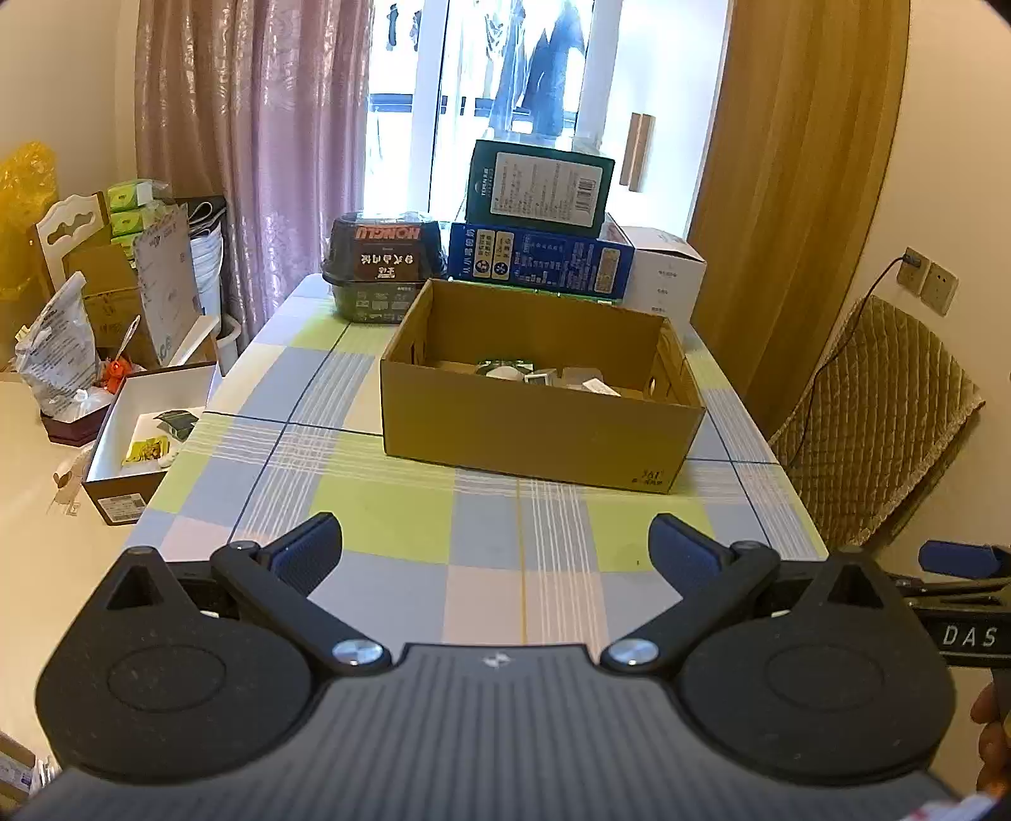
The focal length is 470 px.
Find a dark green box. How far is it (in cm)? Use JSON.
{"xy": [521, 186], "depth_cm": 62.1}
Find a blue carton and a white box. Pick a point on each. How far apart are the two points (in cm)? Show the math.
Blue carton: at (524, 257), depth ≈ 68.6 cm
White box: at (668, 269), depth ≈ 70.6 cm
Offset in the image plane ≈ 23.5 cm
Depth offset = 70.6 - 68.6 = 2.0 cm
Distance = √(offset in the image plane² + depth offset²) = √(23.5² + 2.0²) = 23.6 cm
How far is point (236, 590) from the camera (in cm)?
7.4
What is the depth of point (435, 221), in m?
0.694
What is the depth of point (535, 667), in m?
0.057
